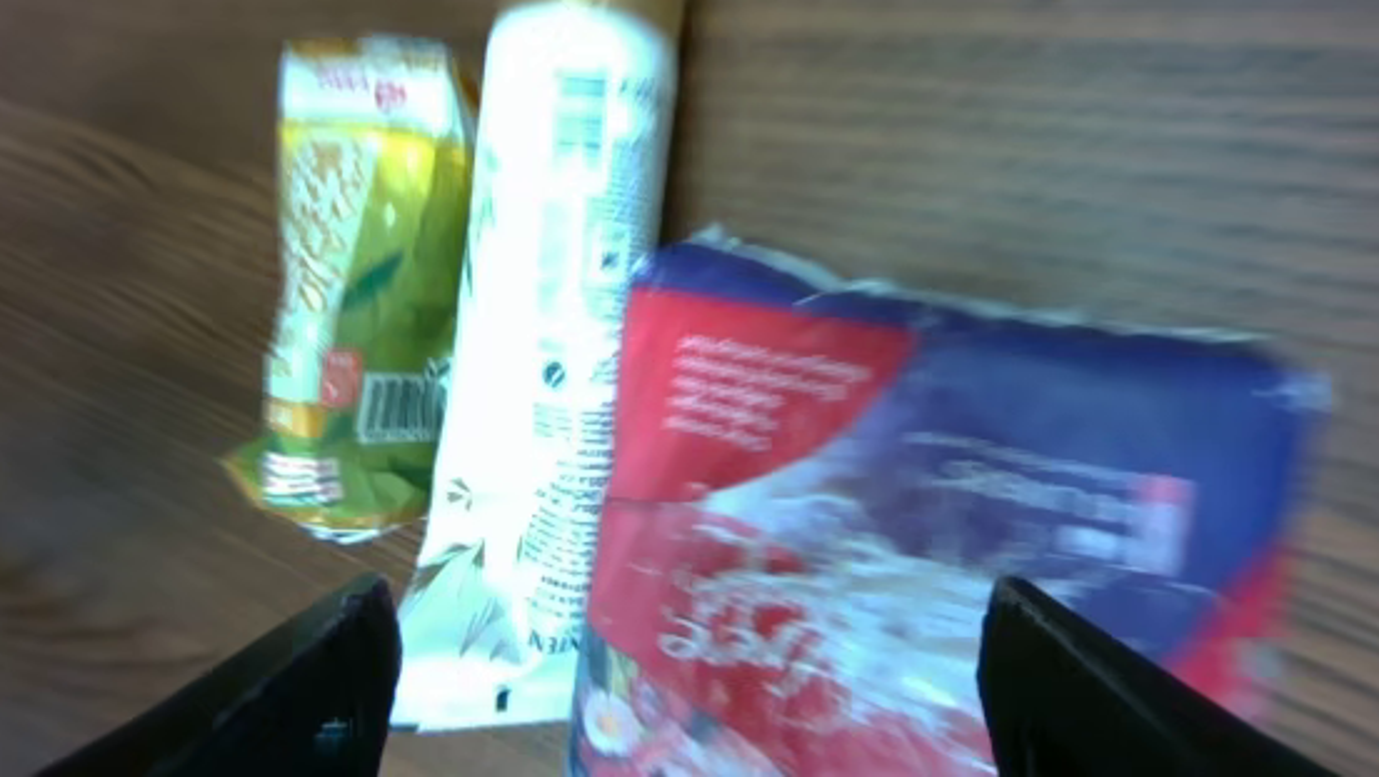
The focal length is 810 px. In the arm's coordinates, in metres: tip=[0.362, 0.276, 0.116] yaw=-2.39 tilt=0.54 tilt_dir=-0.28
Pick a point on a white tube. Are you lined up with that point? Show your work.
White tube: pixel (538, 353)
Going straight down, the gripper lands at: (781, 516)
Gap right in the image ≈ -0.062 m
Gap up in the image ≈ 0.030 m
Image right, in the arm's axes = (cos(yaw), sin(yaw)) = (cos(-2.39), sin(-2.39)) = (-0.731, -0.683)
Image up, in the arm's axes = (-sin(yaw), cos(yaw)) = (0.683, -0.731)
Move = gap right × image right + gap up × image up = -0.062 × (-0.731, -0.683) + 0.030 × (0.683, -0.731) = (0.066, 0.020) m
New position = tip + move = (0.362, 0.276) + (0.066, 0.020) = (0.428, 0.296) m
Length of the move = √(0.066² + 0.020²) = 0.069 m
Lined up (within 0.02 m)? 0.069 ≥ 0.02, so no
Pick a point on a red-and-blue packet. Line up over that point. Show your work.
Red-and-blue packet: pixel (943, 513)
Going straight down, the gripper lands at: (781, 516)
Gap right in the image ≈ 0.029 m
Gap up in the image ≈ 0.003 m
Image right, in the arm's axes = (cos(yaw), sin(yaw)) = (cos(-2.39), sin(-2.39)) = (-0.731, -0.683)
Image up, in the arm's axes = (-sin(yaw), cos(yaw)) = (0.683, -0.731)
Move = gap right × image right + gap up × image up = 0.029 × (-0.731, -0.683) + 0.003 × (0.683, -0.731) = (-0.019, -0.022) m
New position = tip + move = (0.362, 0.276) + (-0.019, -0.022) = (0.343, 0.254) m
Length of the move = √((-0.019)² + (-0.022)²) = 0.029 m
Lined up before the move (within 0.02 m)? 0.029 ≥ 0.02, so no
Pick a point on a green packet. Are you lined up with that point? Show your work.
Green packet: pixel (368, 306)
Going straight down, the gripper lands at: (781, 516)
Gap right in the image ≈ -0.113 m
Gap up in the image ≈ 0.042 m
Image right, in the arm's axes = (cos(yaw), sin(yaw)) = (cos(-2.39), sin(-2.39)) = (-0.731, -0.683)
Image up, in the arm's axes = (-sin(yaw), cos(yaw)) = (0.683, -0.731)
Move = gap right × image right + gap up × image up = -0.113 × (-0.731, -0.683) + 0.042 × (0.683, -0.731) = (0.111, 0.046) m
New position = tip + move = (0.362, 0.276) + (0.111, 0.046) = (0.473, 0.322) m
Length of the move = √(0.111² + 0.046²) = 0.120 m
Lined up (within 0.02 m)? 0.120 ≥ 0.02, so no
